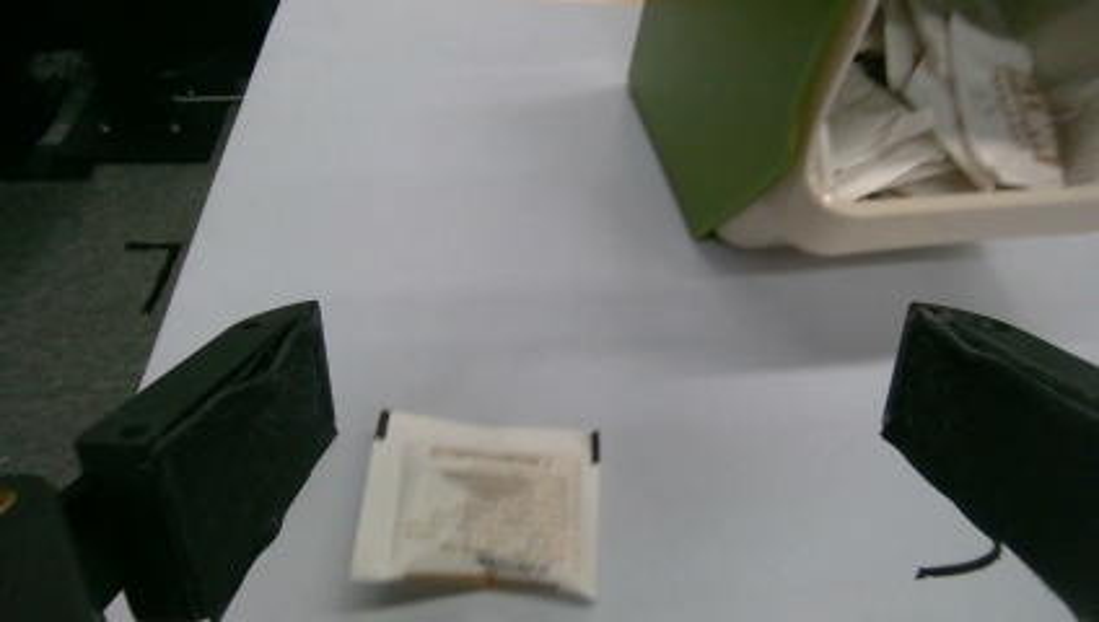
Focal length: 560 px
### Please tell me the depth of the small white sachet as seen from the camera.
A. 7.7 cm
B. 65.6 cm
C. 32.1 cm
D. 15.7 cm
D.

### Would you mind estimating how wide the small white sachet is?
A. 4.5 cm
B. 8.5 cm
A.

